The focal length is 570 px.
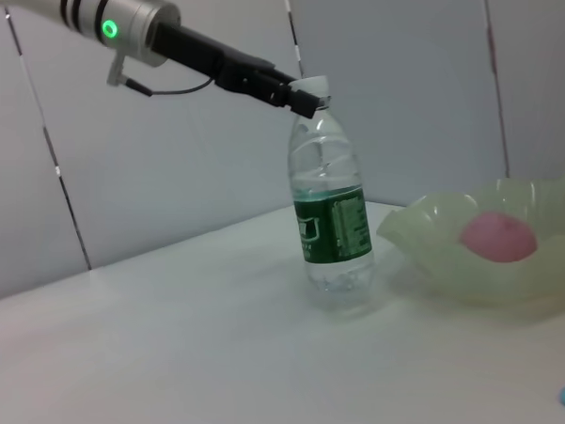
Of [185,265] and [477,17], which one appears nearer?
[477,17]

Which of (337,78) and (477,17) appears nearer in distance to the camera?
(477,17)

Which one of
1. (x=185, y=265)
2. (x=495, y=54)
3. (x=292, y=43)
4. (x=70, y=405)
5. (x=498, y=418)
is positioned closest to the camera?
(x=498, y=418)

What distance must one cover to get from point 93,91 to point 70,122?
5.4cm

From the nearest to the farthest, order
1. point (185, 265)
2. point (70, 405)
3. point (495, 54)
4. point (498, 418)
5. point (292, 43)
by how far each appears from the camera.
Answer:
point (498, 418), point (70, 405), point (495, 54), point (185, 265), point (292, 43)

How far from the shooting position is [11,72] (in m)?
0.760

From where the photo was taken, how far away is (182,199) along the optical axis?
871 millimetres

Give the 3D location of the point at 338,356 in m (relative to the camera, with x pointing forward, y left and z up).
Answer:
(0.421, -0.042, -0.108)

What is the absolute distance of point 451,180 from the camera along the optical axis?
0.688m

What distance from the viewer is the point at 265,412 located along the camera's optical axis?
0.372 meters

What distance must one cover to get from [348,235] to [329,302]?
0.093 m

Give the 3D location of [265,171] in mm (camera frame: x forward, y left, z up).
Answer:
(923, 27, 66)

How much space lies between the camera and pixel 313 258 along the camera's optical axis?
47.2 cm

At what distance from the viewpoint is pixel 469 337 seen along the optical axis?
0.409m

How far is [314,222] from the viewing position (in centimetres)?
46.0

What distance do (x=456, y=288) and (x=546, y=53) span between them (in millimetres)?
242

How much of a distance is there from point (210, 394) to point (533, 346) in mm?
225

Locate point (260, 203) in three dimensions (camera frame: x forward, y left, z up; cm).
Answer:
(92.5, 3.5, 1.4)

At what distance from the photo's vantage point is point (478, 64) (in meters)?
0.601

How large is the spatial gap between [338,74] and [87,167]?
1.262 ft

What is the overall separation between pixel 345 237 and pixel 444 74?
0.967 feet

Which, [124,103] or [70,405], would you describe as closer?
[70,405]

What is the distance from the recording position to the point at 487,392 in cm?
34.1
